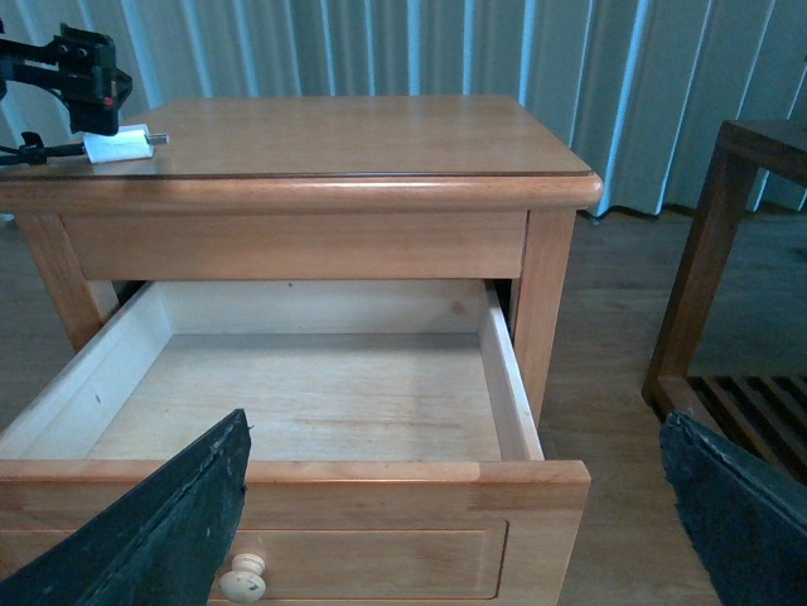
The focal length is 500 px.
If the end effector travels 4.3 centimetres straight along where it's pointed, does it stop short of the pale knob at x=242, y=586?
Yes.

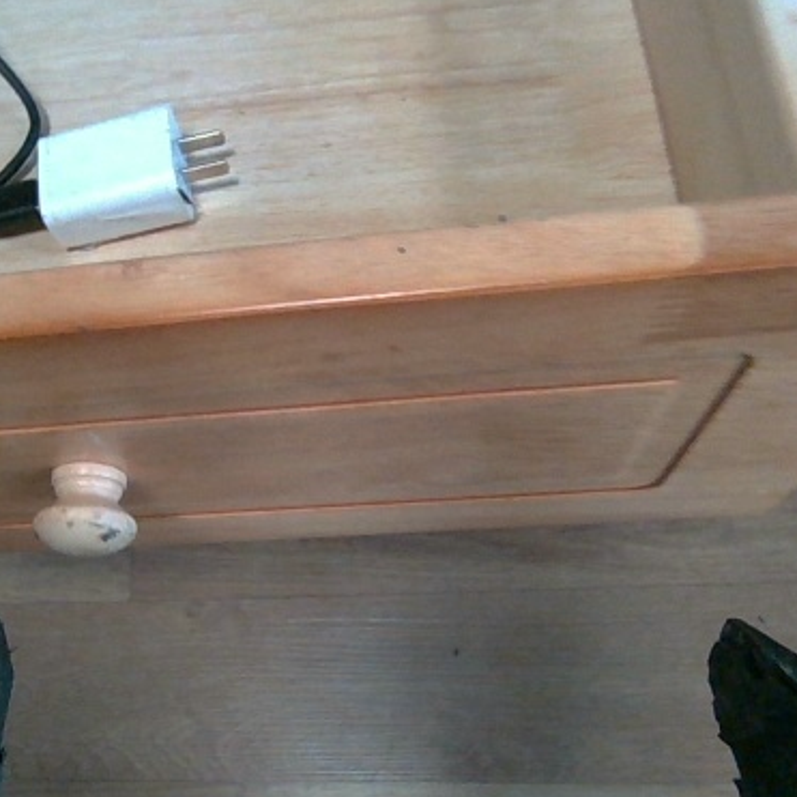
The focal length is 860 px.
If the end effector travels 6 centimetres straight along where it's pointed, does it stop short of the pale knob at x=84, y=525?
Yes.

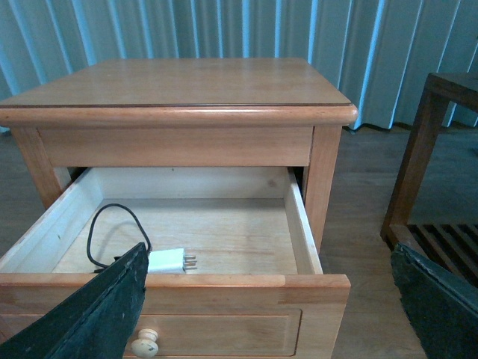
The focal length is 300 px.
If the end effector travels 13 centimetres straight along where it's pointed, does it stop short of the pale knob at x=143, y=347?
No.

